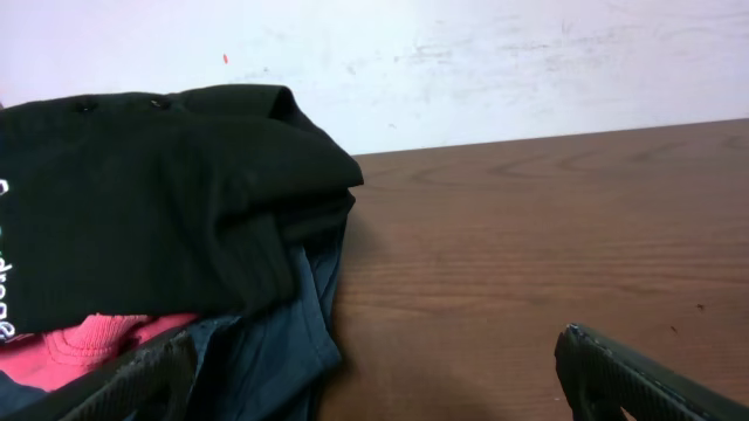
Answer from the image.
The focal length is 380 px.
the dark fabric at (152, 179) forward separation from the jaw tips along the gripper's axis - 11.7 centimeters.
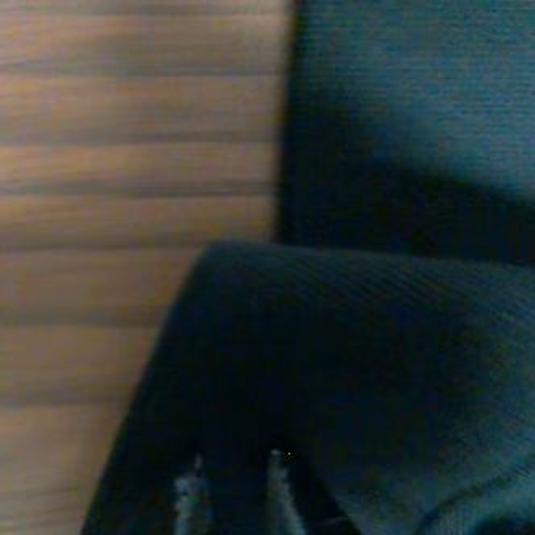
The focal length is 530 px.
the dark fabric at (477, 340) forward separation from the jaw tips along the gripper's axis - 1.8 centimeters.
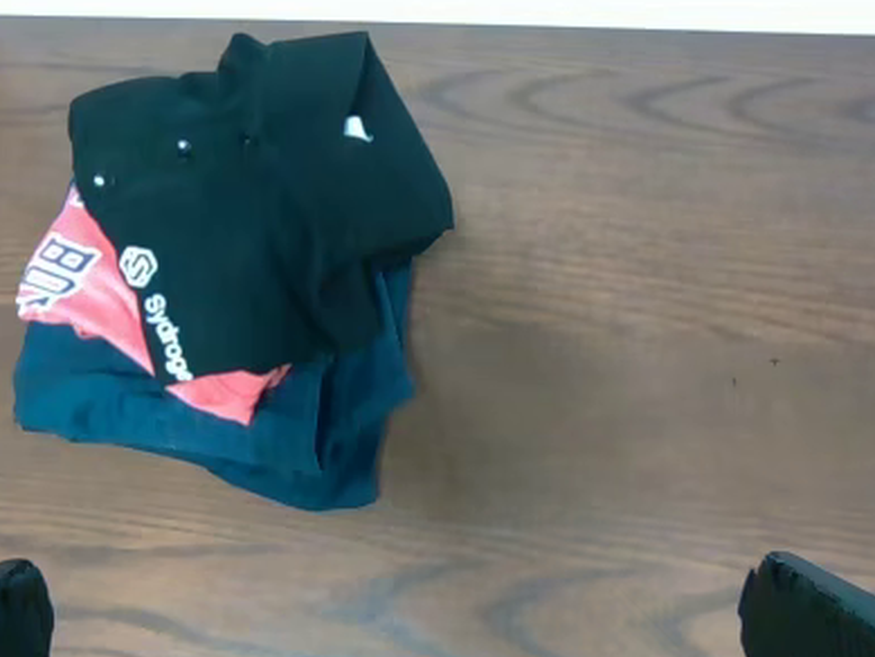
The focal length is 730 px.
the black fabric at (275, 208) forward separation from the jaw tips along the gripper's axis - 35.2 centimeters.
